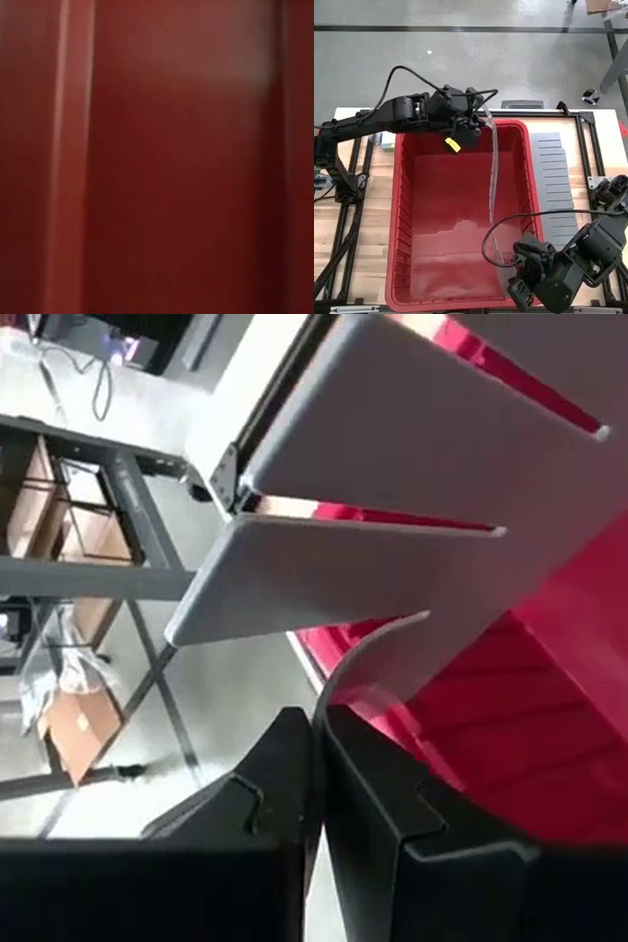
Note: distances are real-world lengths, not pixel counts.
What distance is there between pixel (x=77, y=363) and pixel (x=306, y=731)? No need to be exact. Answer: 3.5 m.
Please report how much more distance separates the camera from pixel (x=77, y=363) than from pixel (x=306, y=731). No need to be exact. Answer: 2.9 m.
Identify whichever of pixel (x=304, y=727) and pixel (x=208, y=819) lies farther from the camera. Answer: Pixel (x=304, y=727).
